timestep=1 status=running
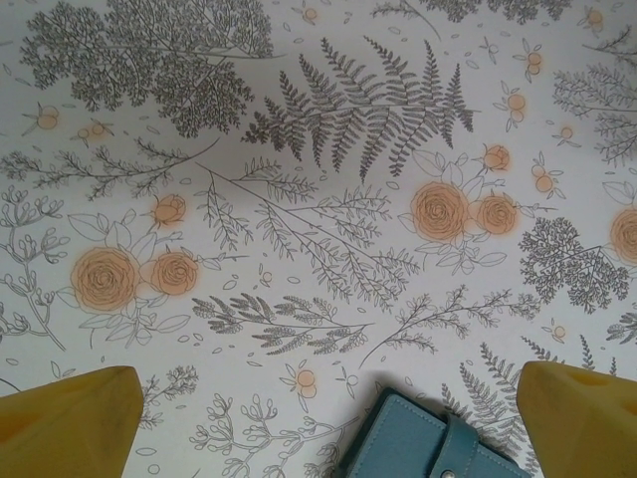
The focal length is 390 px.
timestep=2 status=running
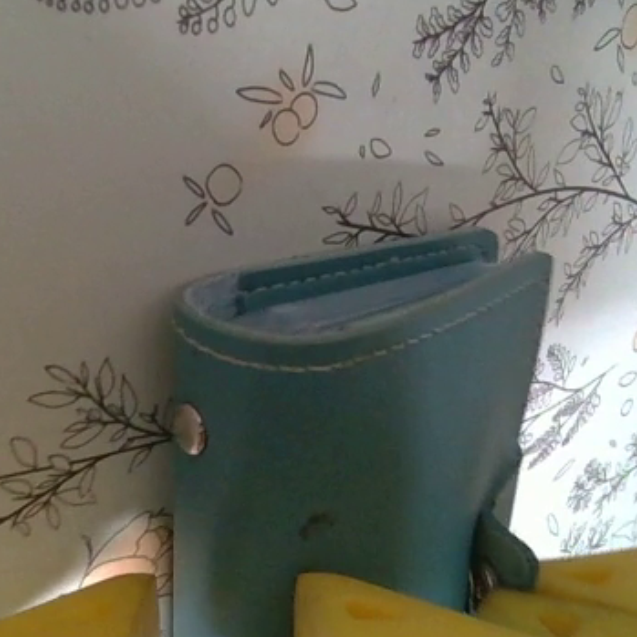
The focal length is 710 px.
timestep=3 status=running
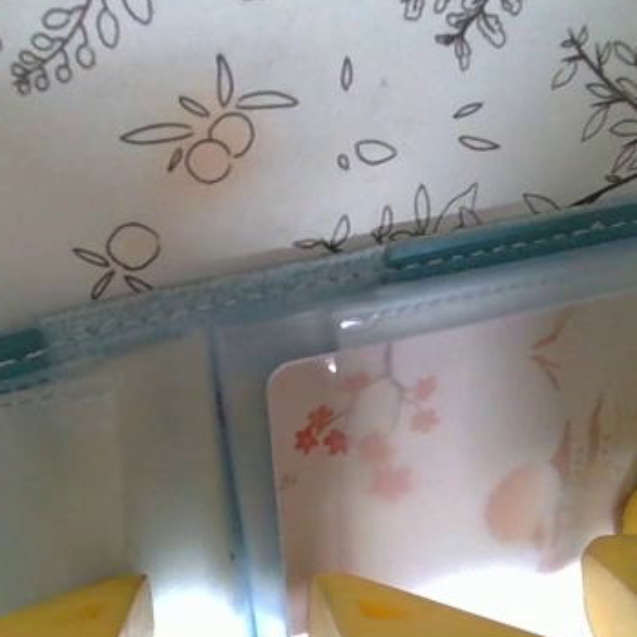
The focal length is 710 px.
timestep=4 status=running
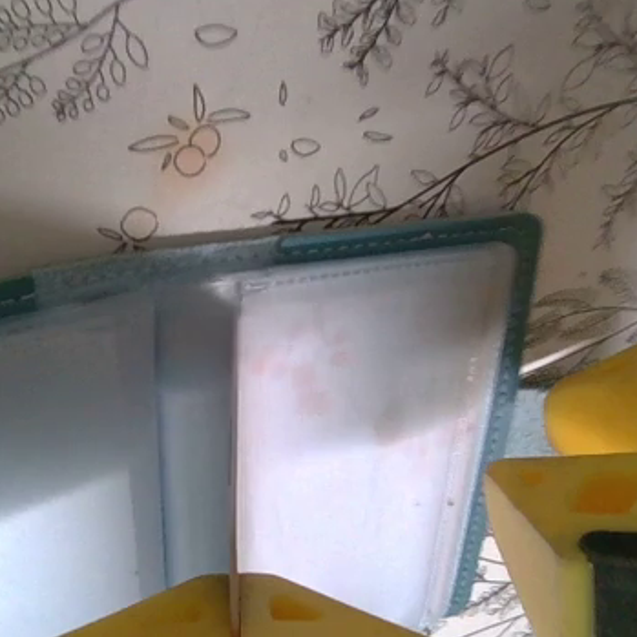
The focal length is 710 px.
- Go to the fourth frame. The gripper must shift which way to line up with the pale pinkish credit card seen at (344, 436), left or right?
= right
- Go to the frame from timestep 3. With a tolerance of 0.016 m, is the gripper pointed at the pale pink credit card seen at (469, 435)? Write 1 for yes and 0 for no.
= 0
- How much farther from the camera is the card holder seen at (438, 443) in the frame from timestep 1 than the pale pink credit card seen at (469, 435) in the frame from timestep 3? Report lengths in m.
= 0.133
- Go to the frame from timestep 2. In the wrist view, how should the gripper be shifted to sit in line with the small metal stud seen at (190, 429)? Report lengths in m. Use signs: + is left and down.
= [0.005, -0.023]
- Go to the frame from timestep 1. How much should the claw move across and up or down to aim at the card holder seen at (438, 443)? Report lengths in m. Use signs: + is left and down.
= [-0.067, 0.137]
